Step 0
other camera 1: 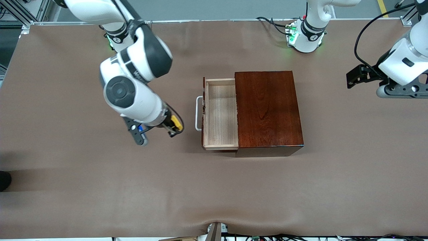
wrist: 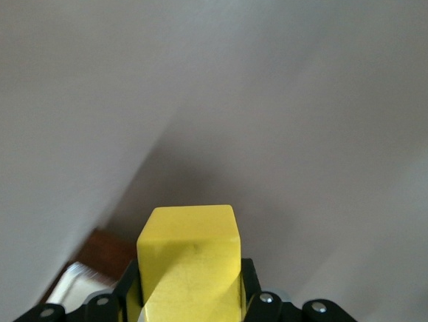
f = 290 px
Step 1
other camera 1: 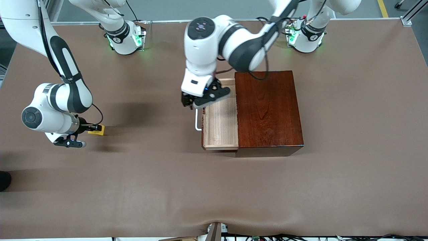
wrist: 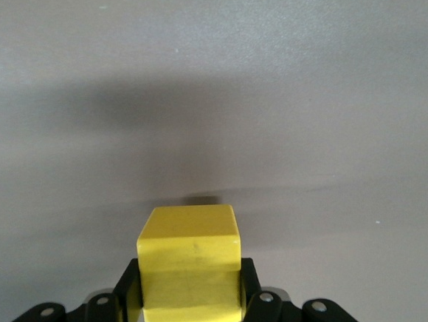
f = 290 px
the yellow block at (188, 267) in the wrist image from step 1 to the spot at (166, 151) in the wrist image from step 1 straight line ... 80 millimetres
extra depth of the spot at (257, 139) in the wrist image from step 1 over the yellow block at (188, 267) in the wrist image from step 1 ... 52 millimetres
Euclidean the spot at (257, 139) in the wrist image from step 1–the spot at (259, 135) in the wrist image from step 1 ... 3 millimetres
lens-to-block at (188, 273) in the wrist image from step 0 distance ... 135 millimetres
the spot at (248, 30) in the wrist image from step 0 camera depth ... 385 millimetres
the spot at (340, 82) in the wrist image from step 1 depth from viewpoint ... 179 millimetres
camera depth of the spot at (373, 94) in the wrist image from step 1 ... 182 millimetres
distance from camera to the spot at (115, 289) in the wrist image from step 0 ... 122 millimetres
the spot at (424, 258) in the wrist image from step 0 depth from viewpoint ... 511 millimetres
